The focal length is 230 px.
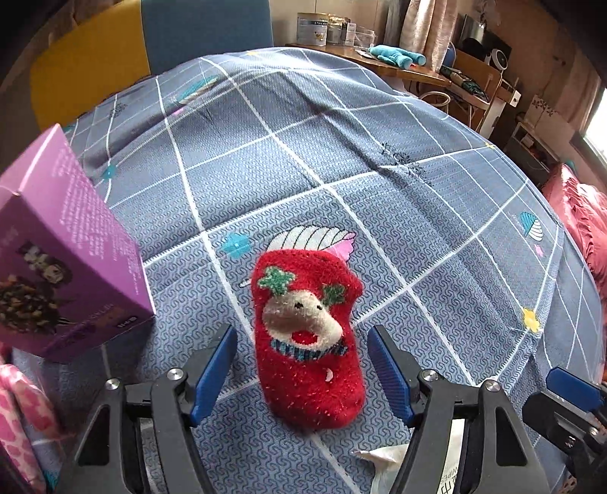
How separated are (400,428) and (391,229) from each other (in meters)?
0.142

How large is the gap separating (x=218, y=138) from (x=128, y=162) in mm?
130

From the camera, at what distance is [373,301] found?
145 mm

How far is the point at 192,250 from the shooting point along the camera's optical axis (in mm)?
153

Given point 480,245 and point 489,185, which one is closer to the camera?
point 480,245

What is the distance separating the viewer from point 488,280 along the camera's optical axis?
0.512ft

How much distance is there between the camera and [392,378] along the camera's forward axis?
0.263 ft

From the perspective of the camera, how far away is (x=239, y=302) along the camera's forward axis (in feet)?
0.454

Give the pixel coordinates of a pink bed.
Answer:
[584, 227]

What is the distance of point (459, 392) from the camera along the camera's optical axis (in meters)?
0.063

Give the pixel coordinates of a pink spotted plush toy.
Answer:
[35,408]

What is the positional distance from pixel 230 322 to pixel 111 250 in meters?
0.082

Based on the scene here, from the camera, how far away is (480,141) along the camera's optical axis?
0.309m

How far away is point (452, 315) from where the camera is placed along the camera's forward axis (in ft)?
0.462

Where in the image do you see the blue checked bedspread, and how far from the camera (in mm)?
(341, 151), 218 mm

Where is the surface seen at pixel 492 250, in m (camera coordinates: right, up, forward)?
(0.189, 0.014, 0.172)

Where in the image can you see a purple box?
(57, 262)

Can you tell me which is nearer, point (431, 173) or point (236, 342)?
point (236, 342)

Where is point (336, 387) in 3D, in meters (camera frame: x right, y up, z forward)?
(0.017, -0.058, 0.099)

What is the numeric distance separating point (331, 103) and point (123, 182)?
271 millimetres

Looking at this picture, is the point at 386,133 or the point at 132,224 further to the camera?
the point at 386,133
